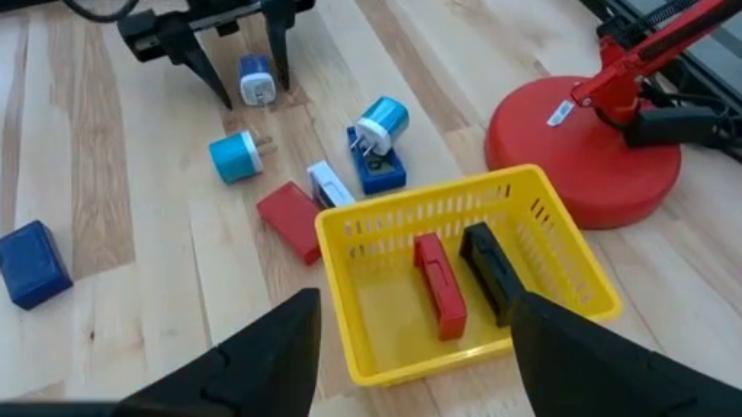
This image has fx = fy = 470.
<question>Okay so which is closer to the fingers, the red block @ x=433, y=263 or the yellow tray @ x=507, y=198?</question>
<answer>The red block</answer>
